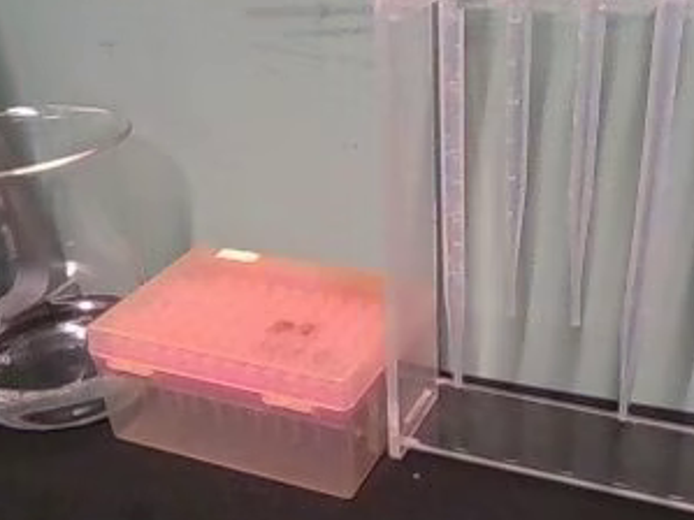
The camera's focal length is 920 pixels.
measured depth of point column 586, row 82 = 33 centimeters
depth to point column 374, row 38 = 37 centimeters
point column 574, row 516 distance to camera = 32 centimeters
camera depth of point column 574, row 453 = 36 centimeters
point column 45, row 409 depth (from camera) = 39 centimeters
